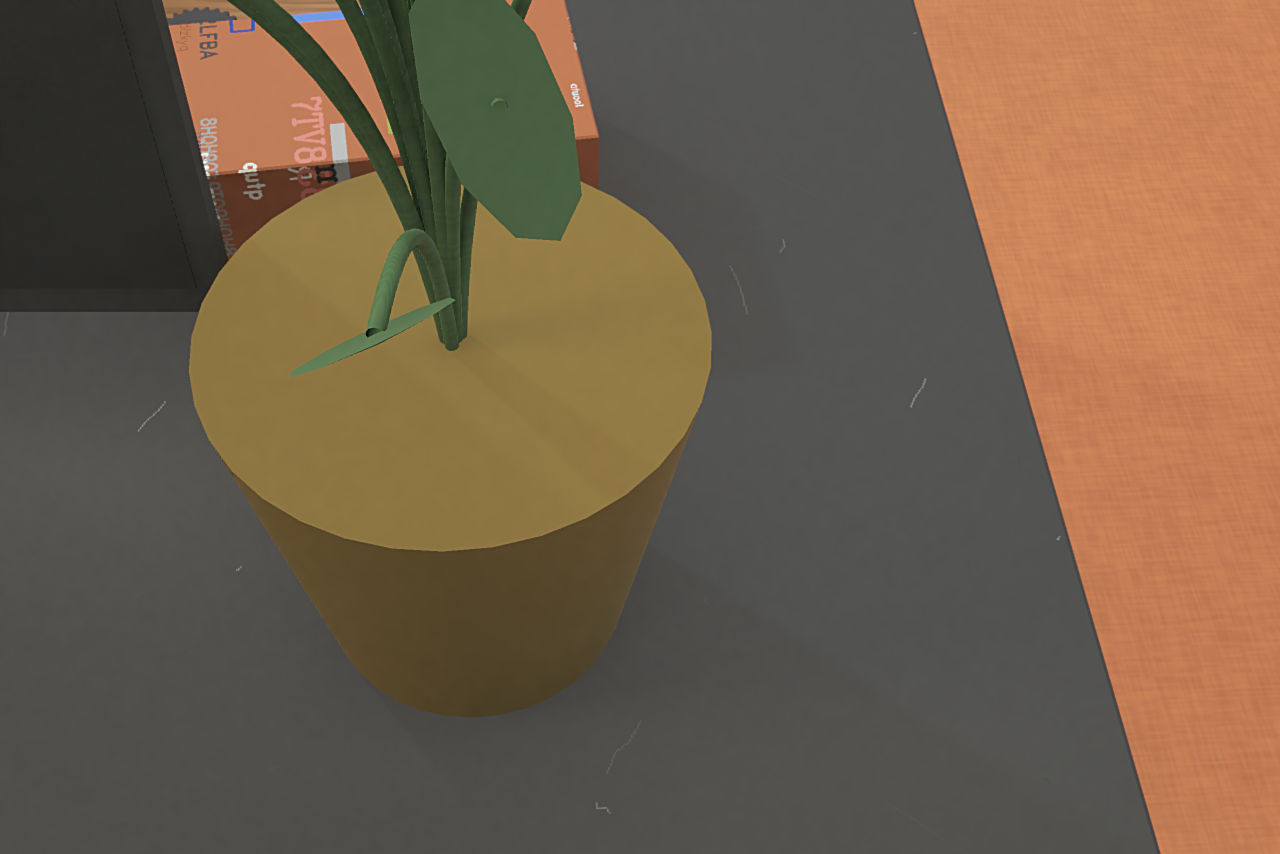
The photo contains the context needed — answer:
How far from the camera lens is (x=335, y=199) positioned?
0.449 metres

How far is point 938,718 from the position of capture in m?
0.493

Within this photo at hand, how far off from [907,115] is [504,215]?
15.67 inches

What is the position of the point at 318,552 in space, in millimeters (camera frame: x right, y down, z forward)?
(-83, 32, 393)

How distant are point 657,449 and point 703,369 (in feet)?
0.100

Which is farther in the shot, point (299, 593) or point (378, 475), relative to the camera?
point (299, 593)

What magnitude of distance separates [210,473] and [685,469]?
17.0cm

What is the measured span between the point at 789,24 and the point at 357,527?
0.424 meters

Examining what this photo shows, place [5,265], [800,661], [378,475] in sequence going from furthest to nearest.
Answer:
[800,661], [5,265], [378,475]

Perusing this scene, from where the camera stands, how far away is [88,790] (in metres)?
0.468

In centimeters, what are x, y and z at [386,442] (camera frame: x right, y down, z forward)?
(-6.6, 0.4, 39.4)

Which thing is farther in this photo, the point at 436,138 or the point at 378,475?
the point at 378,475

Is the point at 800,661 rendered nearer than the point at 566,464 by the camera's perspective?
No

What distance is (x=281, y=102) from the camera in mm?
584

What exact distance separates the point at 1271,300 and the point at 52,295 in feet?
4.263

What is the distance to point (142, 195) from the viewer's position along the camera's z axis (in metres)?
0.428

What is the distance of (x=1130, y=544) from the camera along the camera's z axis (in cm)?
130.0

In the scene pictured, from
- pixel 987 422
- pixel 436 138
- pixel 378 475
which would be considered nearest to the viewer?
pixel 436 138

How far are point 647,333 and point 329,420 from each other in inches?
3.53

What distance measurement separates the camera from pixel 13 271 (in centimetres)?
45.0

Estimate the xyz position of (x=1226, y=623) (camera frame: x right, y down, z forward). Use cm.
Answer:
(48.3, 16.2, 125.4)

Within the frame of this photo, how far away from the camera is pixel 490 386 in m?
0.407

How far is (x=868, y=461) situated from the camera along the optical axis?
1.826 feet
